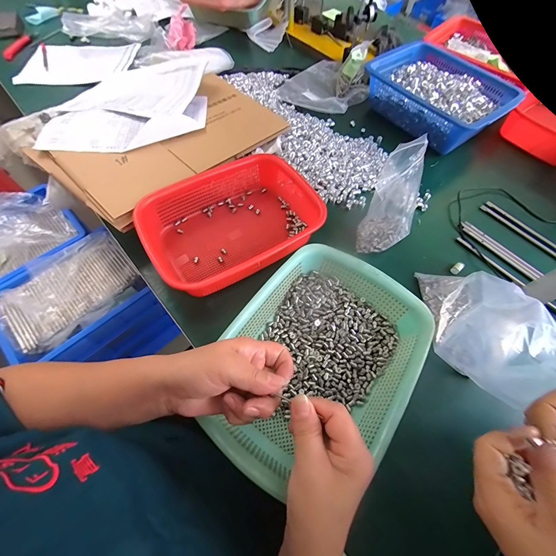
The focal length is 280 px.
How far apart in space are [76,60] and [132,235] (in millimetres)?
696

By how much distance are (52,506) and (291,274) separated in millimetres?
334

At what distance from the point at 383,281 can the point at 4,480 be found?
0.419 m

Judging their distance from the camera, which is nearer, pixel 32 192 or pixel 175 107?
pixel 175 107

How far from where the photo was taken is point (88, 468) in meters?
0.209

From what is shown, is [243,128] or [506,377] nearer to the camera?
[506,377]

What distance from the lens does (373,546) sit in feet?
1.241

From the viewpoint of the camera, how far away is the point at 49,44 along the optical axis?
2.691 feet

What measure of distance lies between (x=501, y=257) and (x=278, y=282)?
434 millimetres

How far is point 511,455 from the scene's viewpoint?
215 millimetres

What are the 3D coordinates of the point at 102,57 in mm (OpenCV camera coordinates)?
(-493, -621, 784)

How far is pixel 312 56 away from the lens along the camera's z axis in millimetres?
915

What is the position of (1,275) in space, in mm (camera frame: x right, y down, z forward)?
(-810, -7, 818)

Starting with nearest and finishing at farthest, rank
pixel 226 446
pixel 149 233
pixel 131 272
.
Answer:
pixel 226 446, pixel 149 233, pixel 131 272

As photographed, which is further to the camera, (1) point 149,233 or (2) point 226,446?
(1) point 149,233

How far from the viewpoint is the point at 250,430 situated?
0.359m

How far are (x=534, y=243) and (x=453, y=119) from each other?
30.7cm

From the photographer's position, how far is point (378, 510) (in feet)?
1.355

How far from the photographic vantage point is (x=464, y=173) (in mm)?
672

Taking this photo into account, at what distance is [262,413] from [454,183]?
2.199 ft

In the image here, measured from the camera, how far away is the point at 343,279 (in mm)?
447

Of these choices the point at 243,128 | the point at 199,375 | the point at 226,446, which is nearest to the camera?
the point at 199,375

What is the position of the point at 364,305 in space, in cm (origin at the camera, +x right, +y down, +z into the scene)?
(13.6, 4.3, 43.9)
